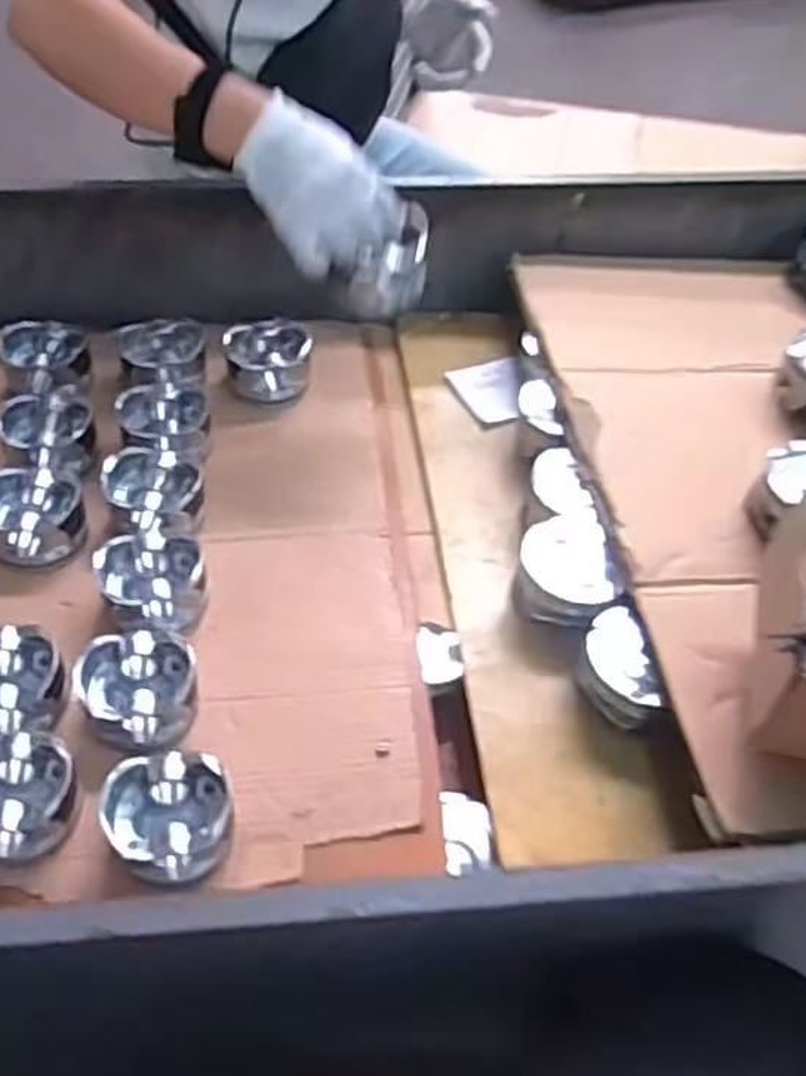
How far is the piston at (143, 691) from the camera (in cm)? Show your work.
Opposite edges: (135, 630), (135, 754)
Real size: about 9.5 cm
Size in the image = 754 - 630 = 124 px
Focal length: about 910 px
Distance from the camera = focal length * real size / size in the image = 910 * 9.5 / 124 = 69.7 cm
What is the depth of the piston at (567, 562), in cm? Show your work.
Opposite edges: (576, 511), (576, 627)
Real size: about 9.8 cm
Size in the image = 627 - 511 = 116 px
Distance from the camera = focal length * real size / size in the image = 910 * 9.8 / 116 = 76.9 cm
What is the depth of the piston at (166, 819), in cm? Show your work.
Opposite edges: (167, 751), (167, 887)
Real size: about 9.5 cm
Size in the image = 887 - 751 = 136 px
Distance from the camera = focal length * real size / size in the image = 910 * 9.5 / 136 = 63.6 cm
